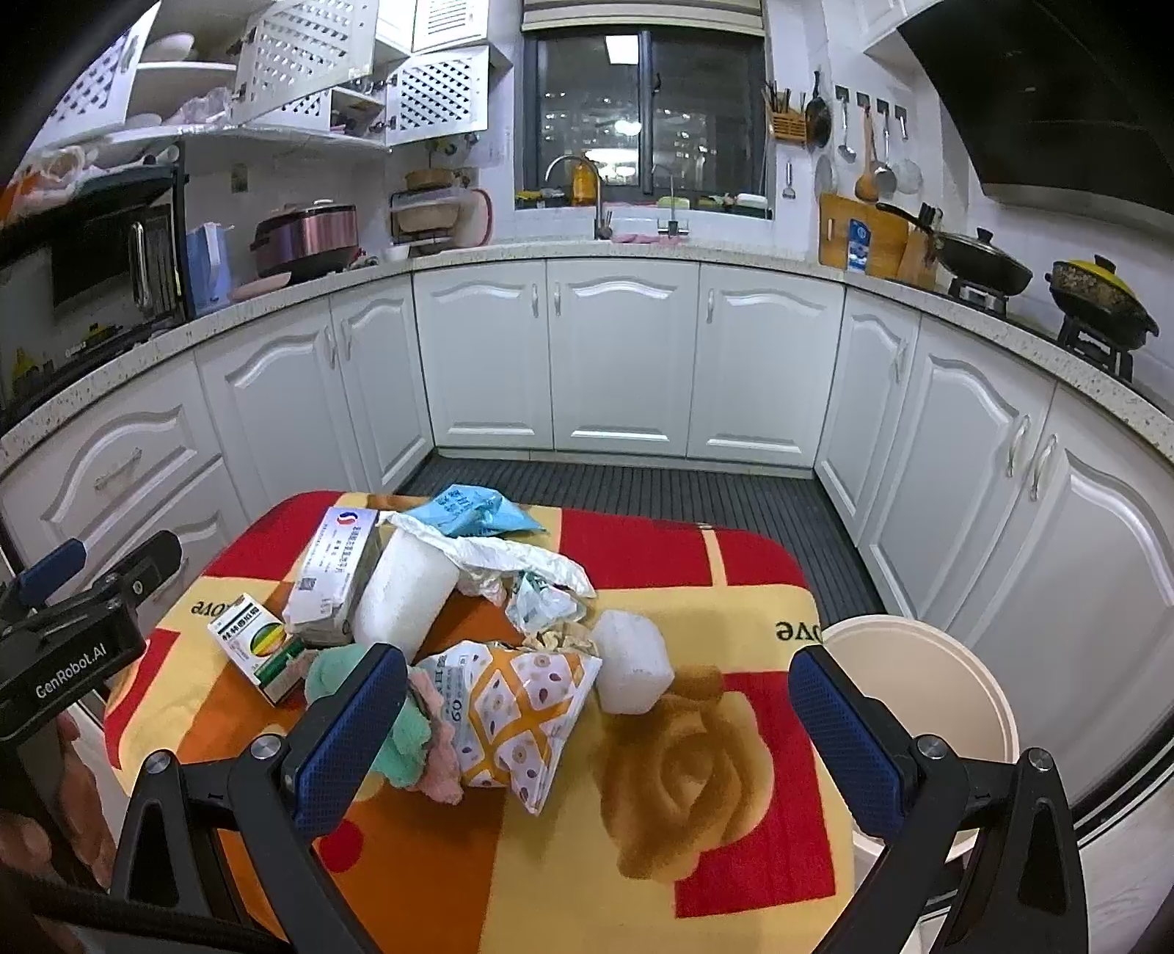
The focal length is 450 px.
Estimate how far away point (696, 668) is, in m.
0.28
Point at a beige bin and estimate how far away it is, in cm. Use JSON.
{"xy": [907, 664], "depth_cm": 38.8}
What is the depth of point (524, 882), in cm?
17.0
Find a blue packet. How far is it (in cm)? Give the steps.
Position in the image: (462, 511)
Opposite edges: (408, 510), (522, 510)
Size in the image = 522 - 408 = 114 px
True size ≈ 9.6 cm
Depth = focal length · true size / size in the image = 450 · 9.6 / 114 = 37.9 cm
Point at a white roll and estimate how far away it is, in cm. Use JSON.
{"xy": [413, 577], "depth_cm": 26.0}
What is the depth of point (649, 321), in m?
1.26
